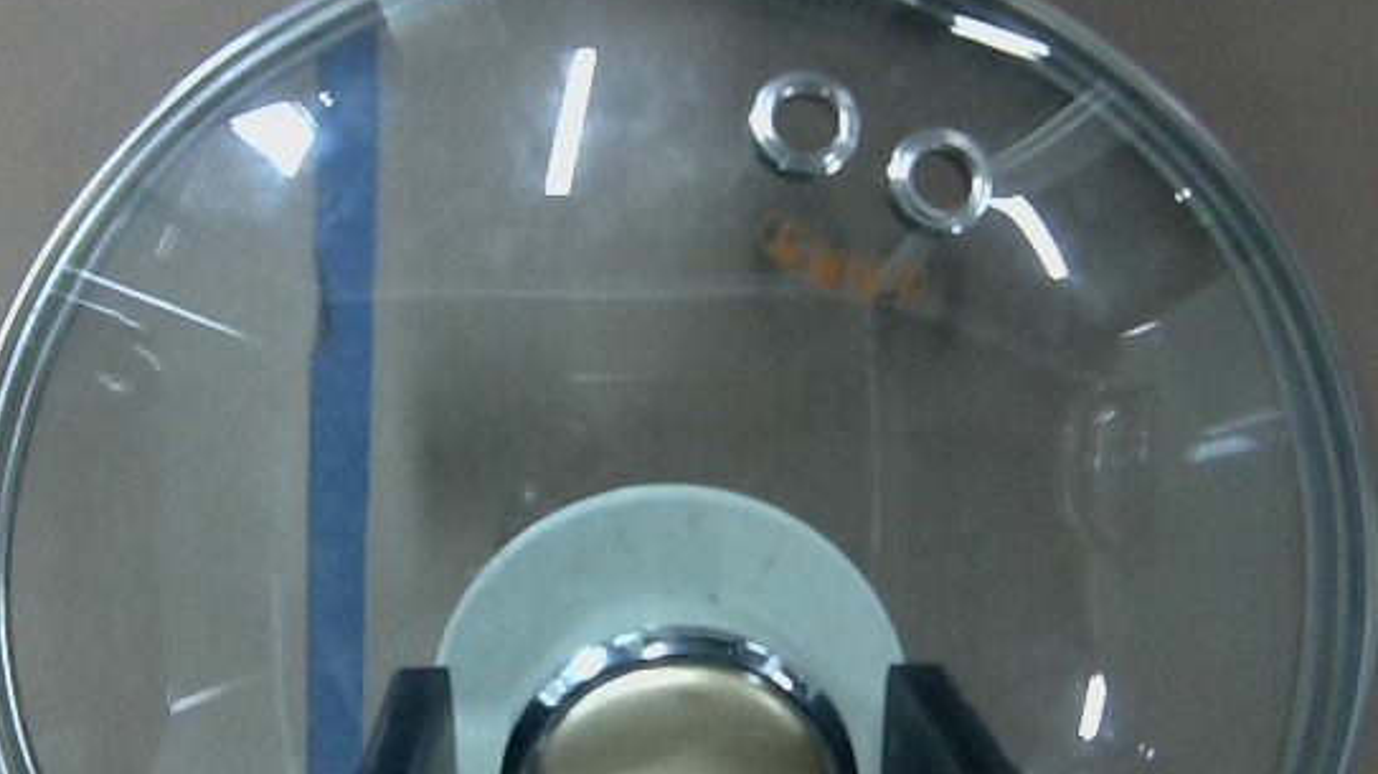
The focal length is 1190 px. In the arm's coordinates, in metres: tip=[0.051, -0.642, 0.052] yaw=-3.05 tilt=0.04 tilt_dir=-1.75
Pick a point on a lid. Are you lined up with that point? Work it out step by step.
Lid: pixel (574, 209)
Where the gripper would land: (672, 735)
Gap right in the image ≈ -0.013 m
Gap up in the image ≈ 0.070 m
Image right, in the arm's axes = (cos(yaw), sin(yaw)) = (cos(-3.05), sin(-3.05)) = (-0.996, -0.091)
Image up, in the arm's axes = (-sin(yaw), cos(yaw)) = (0.091, -0.996)
Move = gap right · image right + gap up · image up = -0.013 · (-0.996, -0.091) + 0.070 · (0.091, -0.996) = (0.019, -0.069) m
Goal = tip + move = (0.051, -0.642) + (0.019, -0.069) = (0.070, -0.711) m
Distance to move = √(0.019² + (-0.069)²) = 0.072 m
Lined up (within 0.02 m)? 0.072 ≥ 0.02, so no
